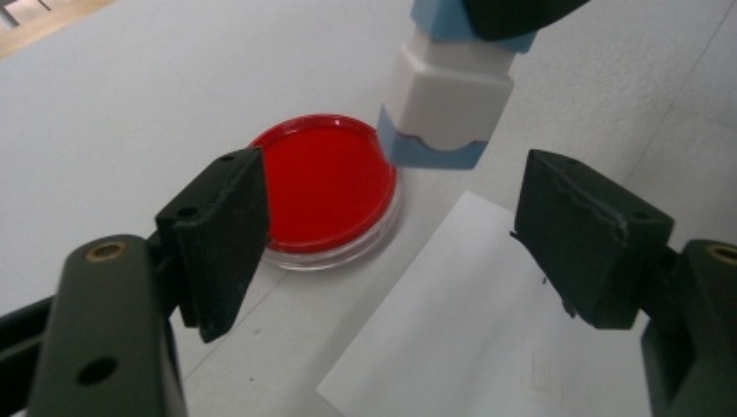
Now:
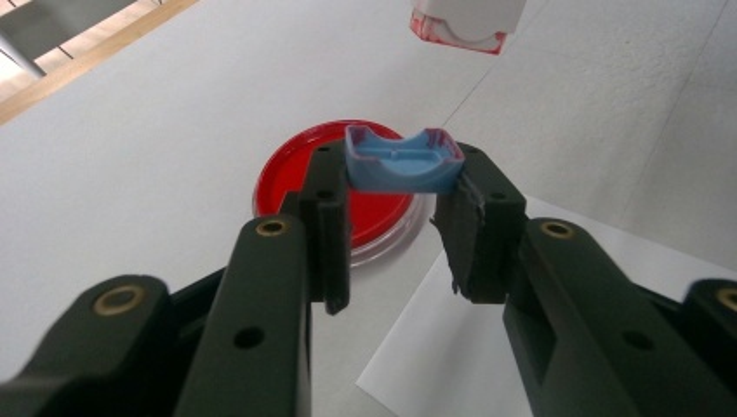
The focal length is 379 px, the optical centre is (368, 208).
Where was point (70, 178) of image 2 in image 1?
[32, 147]
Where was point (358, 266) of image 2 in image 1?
[332, 268]
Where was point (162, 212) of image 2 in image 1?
[130, 194]
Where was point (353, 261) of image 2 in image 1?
[325, 262]
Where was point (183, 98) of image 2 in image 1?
[161, 72]
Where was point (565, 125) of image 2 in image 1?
[550, 140]
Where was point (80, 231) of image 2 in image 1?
[40, 207]
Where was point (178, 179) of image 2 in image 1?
[149, 160]
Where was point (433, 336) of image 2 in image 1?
[399, 346]
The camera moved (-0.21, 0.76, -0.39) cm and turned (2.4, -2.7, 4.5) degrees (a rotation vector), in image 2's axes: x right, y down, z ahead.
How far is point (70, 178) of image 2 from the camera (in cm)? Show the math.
In image 1: (32, 147)
Lens distortion: small
With the camera's turn undone = (32, 147) rotated by (-2.4, 2.7, -4.5) degrees = (61, 190)
Disparity in y = 190 - 178 = 12 px
Pixels from centre = 190 - 208 = -18 px
Depth = (focal length * move down - pixels from centre * move ahead) / disparity = (379 * 0.76 - (-18) * (-0.39)) / 12 = (288.04 - 7.02) / 12 = 281.02 / 12 = 23.4 cm
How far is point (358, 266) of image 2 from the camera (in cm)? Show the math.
In image 1: (332, 268)
Lens distortion: small
With the camera's turn undone = (332, 268) rotated by (-2.4, 2.7, -4.5) degrees = (355, 286)
Disparity in y = 286 - 266 = 20 px
Pixels from centre = 286 - 208 = 78 px
Depth = (focal length * move down - pixels from centre * move ahead) / disparity = (379 * 0.76 - 78 * (-0.39)) / 20 = (288.04 - (-30.42)) / 20 = 318.46 / 20 = 15.9 cm
